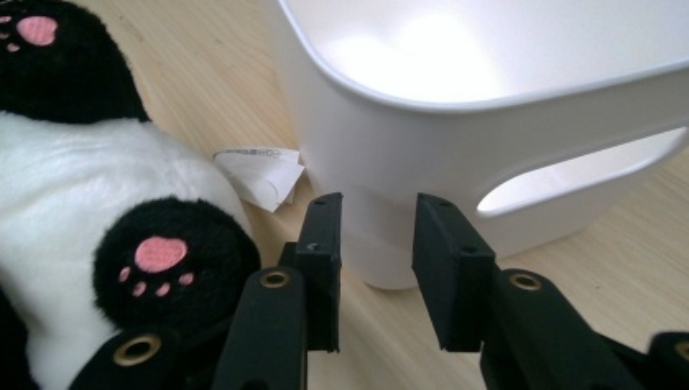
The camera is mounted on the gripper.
- What's the front-to-back distance from the white bin at x=489, y=120 to the spot at x=265, y=227, relative to the camera? [millimetres] Format: JSON
- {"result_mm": 141}
- Could you check which is nearer to the camera, the spot at x=181, y=97 or the spot at x=124, y=191? Format: JSON
- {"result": "spot at x=124, y=191"}
- Depth of the spot at x=166, y=244 from the viewer? [millimetres] Format: JSON
- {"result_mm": 102}
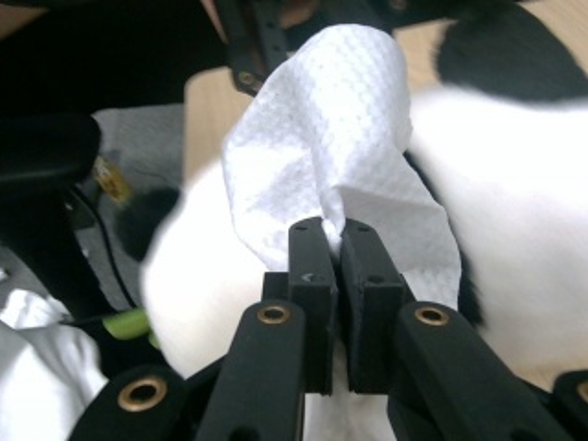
- Could you check which is nearer to the camera, the white wipe at x=339, y=136 or the spot at x=107, y=133? Format: JSON
- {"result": "white wipe at x=339, y=136"}
- Depth of the spot at x=351, y=195 from the viewer? [millimetres] Format: JSON
- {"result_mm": 97}
